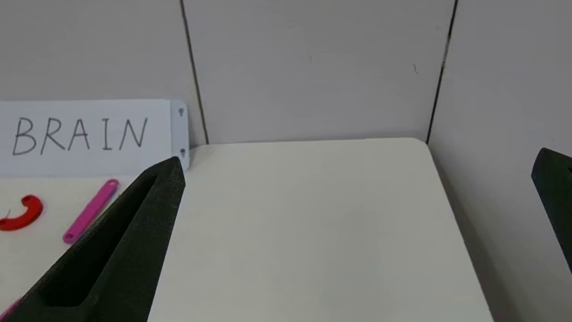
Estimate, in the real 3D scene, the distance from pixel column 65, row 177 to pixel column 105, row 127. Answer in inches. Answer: 4.2 inches
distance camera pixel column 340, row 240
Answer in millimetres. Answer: 644 millimetres
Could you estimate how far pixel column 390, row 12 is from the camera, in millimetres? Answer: 680 millimetres
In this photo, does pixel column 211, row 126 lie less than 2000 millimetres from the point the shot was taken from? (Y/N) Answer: Y
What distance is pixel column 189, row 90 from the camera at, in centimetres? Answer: 76.6 centimetres
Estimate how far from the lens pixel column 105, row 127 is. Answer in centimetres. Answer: 77.7 centimetres
